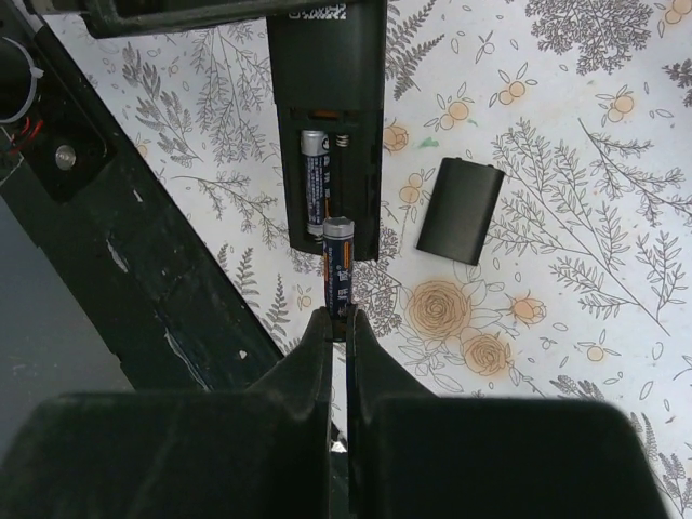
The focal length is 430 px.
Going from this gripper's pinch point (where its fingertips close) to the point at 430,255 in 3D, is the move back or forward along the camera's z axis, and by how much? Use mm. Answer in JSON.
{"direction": "forward", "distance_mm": 128}

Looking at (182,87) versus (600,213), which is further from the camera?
(182,87)

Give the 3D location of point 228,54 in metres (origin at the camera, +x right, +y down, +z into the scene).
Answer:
(-0.085, -0.151, 0.304)

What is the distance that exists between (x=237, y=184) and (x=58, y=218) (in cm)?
16.6

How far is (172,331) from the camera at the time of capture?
0.328 meters

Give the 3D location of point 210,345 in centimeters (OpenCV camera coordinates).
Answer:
(-10.3, 6.2, 32.2)

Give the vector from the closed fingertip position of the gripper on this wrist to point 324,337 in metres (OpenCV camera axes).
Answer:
(-0.004, 0.001, -0.036)

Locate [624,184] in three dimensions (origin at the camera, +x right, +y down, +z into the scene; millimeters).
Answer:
(164, -47, 249)

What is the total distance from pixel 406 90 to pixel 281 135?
5.95 inches

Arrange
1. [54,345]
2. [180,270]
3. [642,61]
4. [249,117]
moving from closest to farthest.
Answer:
1. [642,61]
2. [249,117]
3. [180,270]
4. [54,345]

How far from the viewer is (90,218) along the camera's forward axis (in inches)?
13.44

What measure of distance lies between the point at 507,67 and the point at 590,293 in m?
0.148

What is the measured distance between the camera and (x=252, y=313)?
12.35 inches

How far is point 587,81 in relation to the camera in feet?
0.821

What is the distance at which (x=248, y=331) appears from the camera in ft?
1.031

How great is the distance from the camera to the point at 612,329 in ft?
0.833

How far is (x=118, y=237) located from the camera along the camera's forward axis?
0.337 metres

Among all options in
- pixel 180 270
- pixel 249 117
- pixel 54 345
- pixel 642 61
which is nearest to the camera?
pixel 642 61

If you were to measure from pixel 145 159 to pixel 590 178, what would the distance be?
0.311 meters

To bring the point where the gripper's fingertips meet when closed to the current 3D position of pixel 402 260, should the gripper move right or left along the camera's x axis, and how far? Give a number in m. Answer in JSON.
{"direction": "right", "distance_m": 0.039}

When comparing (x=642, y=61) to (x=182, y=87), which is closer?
(x=642, y=61)

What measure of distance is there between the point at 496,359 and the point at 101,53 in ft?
1.219

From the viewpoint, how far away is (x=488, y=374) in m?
0.273

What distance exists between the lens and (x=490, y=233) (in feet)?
0.879

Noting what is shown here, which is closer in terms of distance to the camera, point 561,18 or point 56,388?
point 561,18

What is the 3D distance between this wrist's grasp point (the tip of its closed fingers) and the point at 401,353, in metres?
0.147

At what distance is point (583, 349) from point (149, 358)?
1.017 feet
